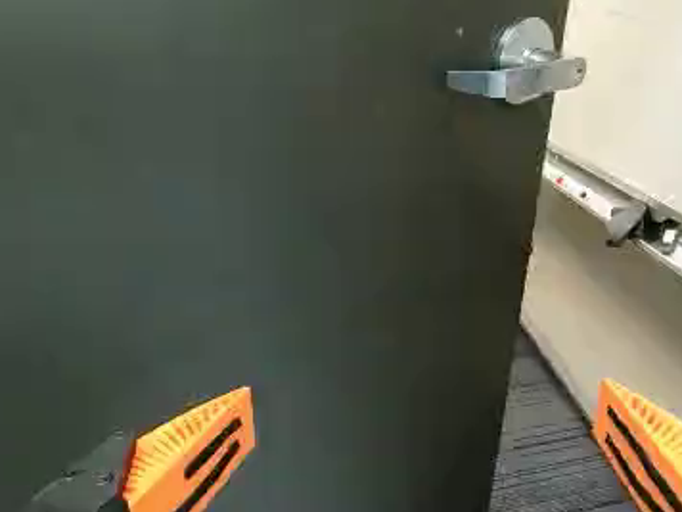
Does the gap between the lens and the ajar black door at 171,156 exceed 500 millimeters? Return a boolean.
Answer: False
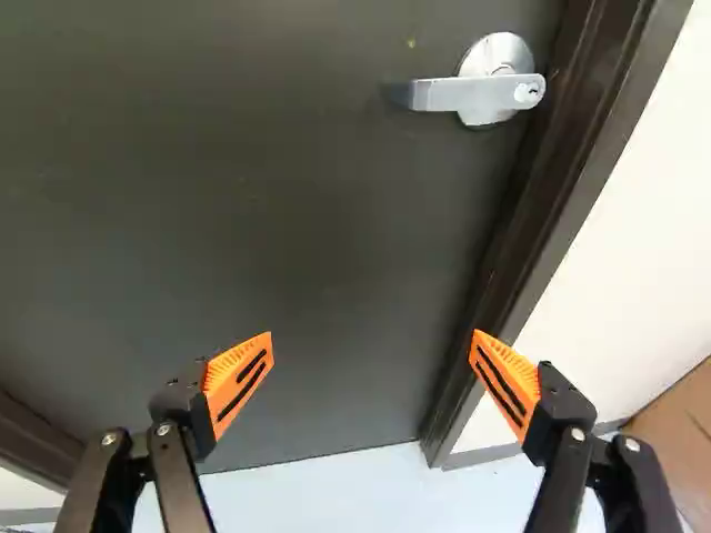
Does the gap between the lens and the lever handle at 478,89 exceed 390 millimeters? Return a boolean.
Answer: False
